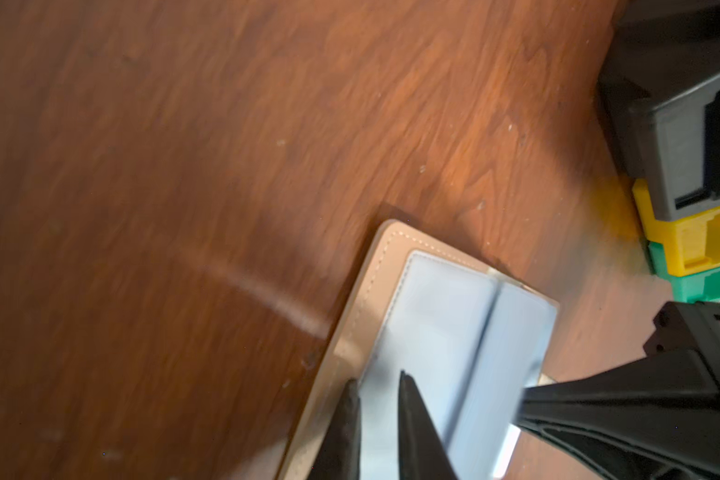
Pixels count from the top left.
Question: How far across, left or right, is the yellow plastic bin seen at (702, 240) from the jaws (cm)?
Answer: Right: 25.3 centimetres.

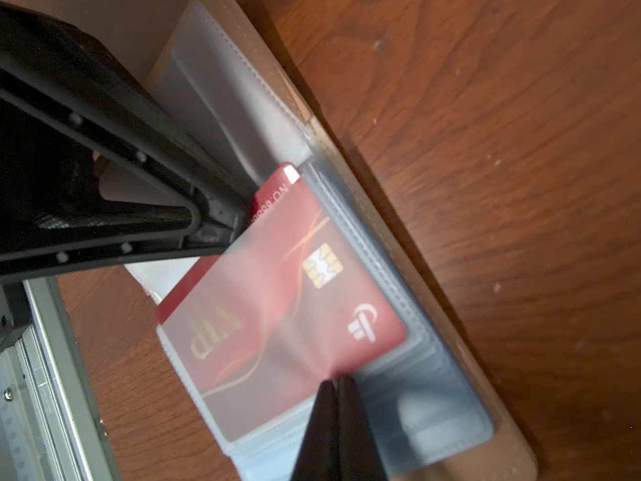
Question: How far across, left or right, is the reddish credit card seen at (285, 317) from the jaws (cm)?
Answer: Left: 1.9 centimetres.

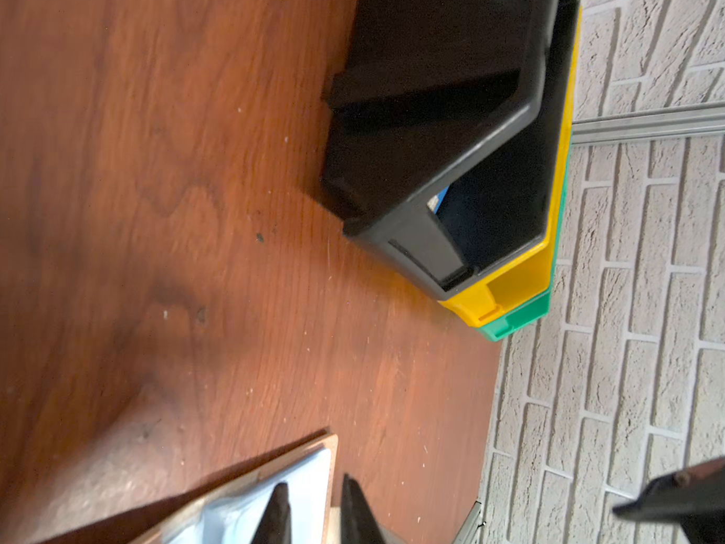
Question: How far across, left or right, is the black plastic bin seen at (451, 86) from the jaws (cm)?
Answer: Right: 4.4 centimetres.

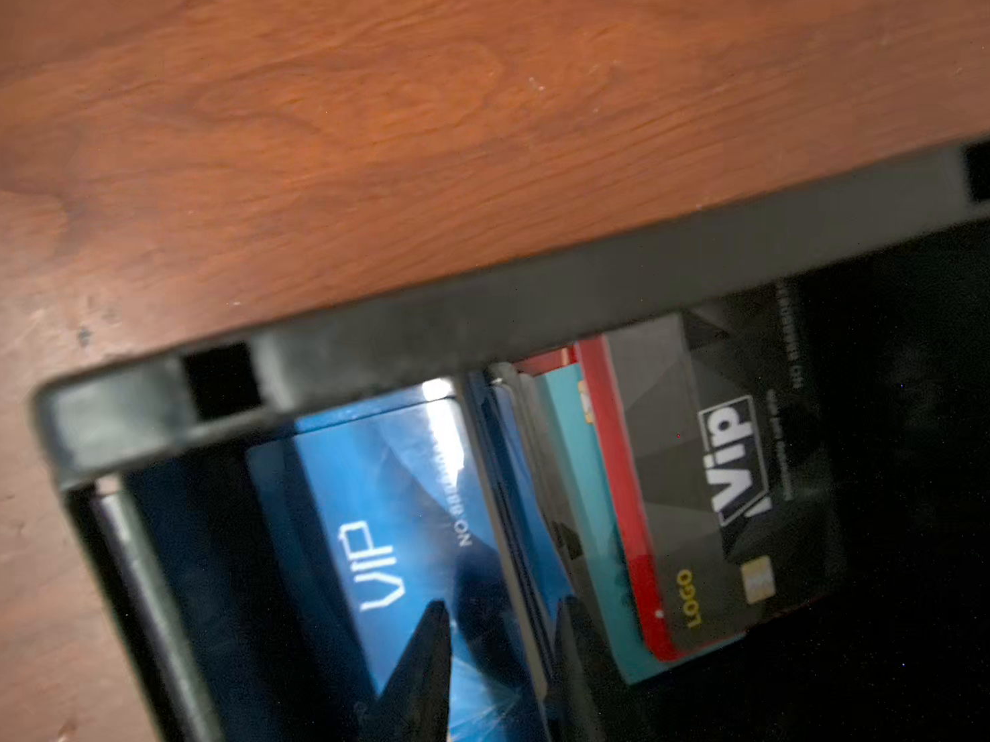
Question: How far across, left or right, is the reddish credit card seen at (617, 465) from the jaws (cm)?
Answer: Right: 2.5 centimetres.

